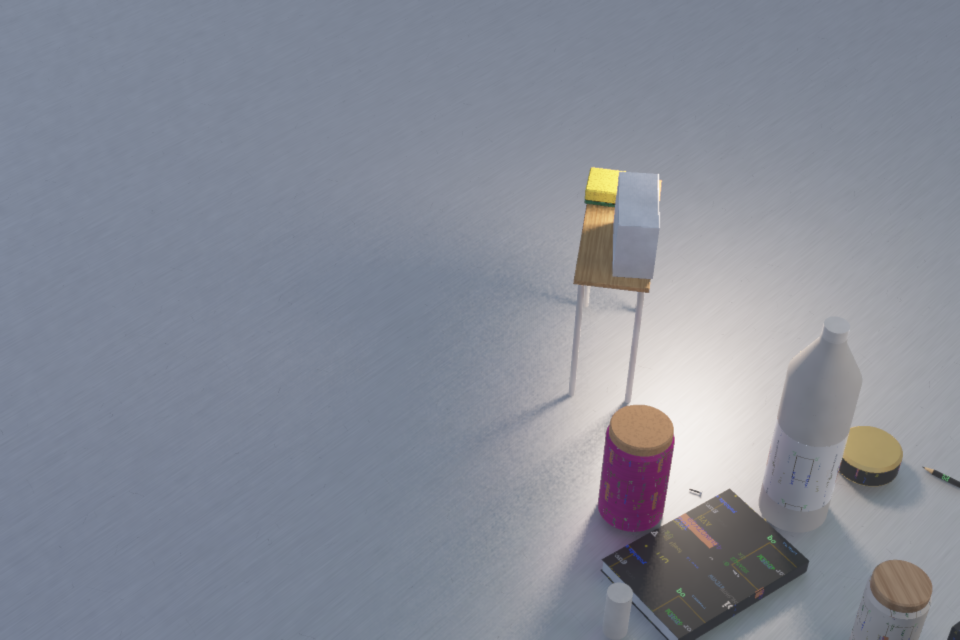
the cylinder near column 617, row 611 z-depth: 5.6 feet
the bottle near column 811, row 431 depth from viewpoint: 5.8 feet
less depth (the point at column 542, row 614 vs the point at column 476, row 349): The point at column 542, row 614
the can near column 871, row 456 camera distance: 6.3 feet
